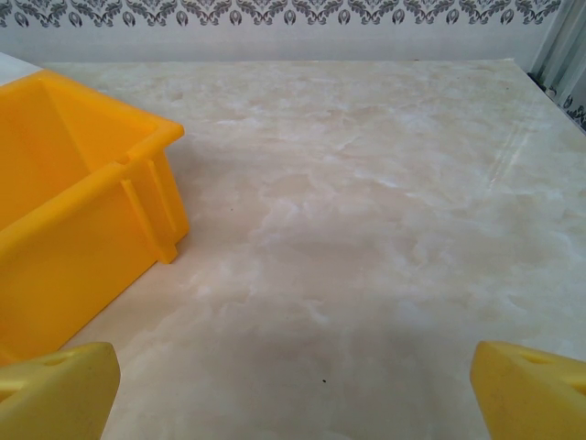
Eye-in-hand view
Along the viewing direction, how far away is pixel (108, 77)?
The camera is 0.390 m from pixel (108, 77).
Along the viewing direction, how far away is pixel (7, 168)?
The camera is 0.215 m from pixel (7, 168).
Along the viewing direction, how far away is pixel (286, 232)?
The camera is 0.236 m from pixel (286, 232).
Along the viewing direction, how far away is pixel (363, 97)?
The camera is 0.355 m from pixel (363, 97).
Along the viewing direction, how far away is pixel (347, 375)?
The camera is 0.173 m from pixel (347, 375).
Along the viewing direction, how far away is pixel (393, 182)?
The camera is 0.268 m from pixel (393, 182).
